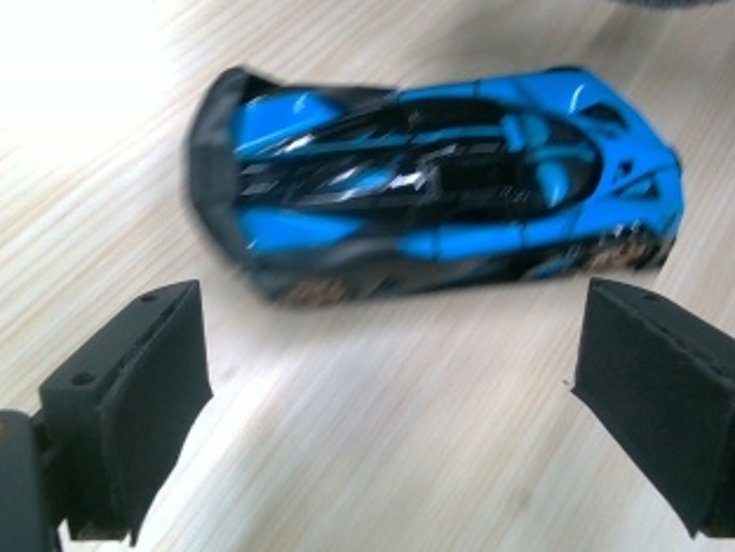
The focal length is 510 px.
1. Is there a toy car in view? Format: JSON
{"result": true}
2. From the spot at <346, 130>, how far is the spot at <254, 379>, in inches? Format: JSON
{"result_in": 3.1}
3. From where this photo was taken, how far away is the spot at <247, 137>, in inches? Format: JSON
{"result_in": 5.8}
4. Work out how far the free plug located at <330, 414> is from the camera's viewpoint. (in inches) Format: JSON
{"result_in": null}
